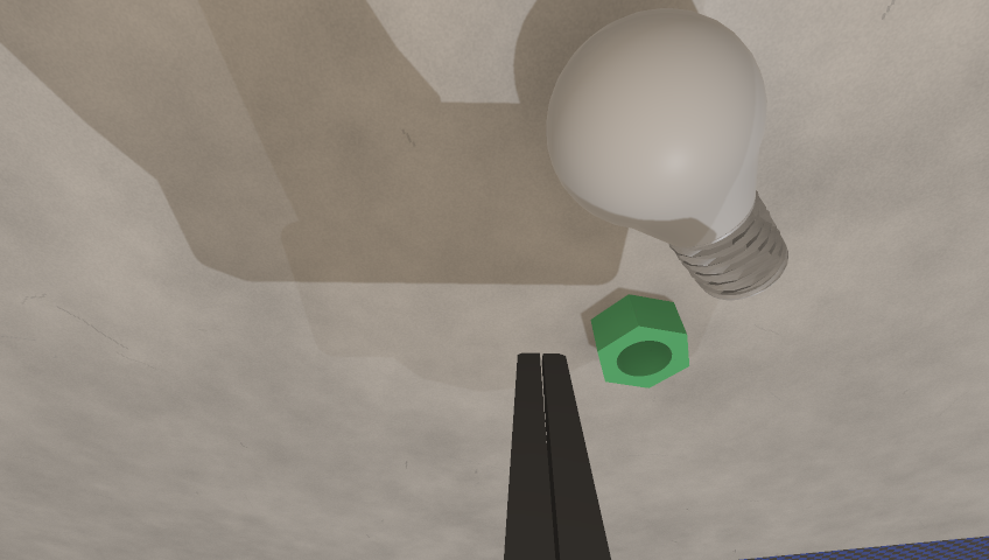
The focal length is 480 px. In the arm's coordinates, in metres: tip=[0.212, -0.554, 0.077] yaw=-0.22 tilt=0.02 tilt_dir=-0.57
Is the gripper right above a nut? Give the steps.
Nut: at (636, 327)
Where the gripper would land: (533, 277)
Gap right in the image ≈ 0.036 m
Gap up in the image ≈ -0.008 m
Image right, in the arm's axes = (cos(yaw), sin(yaw)) = (cos(-0.22), sin(-0.22)) = (0.976, -0.218)
Image up, in the arm's axes = (-sin(yaw), cos(yaw)) = (0.218, 0.976)
Move = gap right · image right + gap up · image up = 0.036 · (0.976, -0.218) + (-0.008) · (0.218, 0.976) = (0.033, -0.016) m
New position = tip + move = (0.212, -0.554) + (0.033, -0.016) = (0.245, -0.570) m
Length of the move = √(0.033² + (-0.016)²) = 0.037 m
Lined up (within 0.02 m)? 0.037 ≥ 0.02, so no
